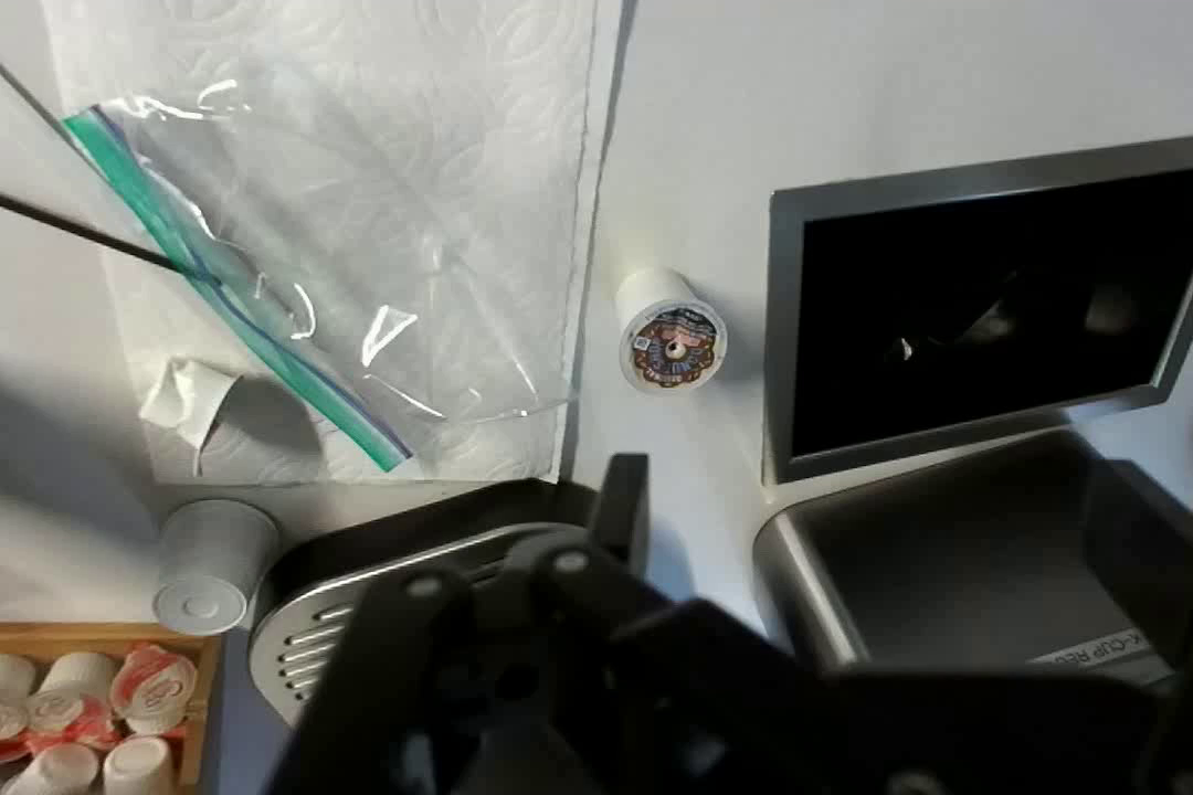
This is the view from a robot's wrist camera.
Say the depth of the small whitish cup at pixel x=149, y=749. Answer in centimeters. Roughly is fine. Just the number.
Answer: 41
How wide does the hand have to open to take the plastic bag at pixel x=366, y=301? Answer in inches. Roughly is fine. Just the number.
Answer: 4
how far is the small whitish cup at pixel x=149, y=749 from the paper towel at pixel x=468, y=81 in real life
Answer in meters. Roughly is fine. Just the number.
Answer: 0.37
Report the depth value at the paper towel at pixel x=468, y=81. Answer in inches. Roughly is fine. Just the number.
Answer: 12
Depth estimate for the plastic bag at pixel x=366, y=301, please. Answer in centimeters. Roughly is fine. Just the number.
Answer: 35
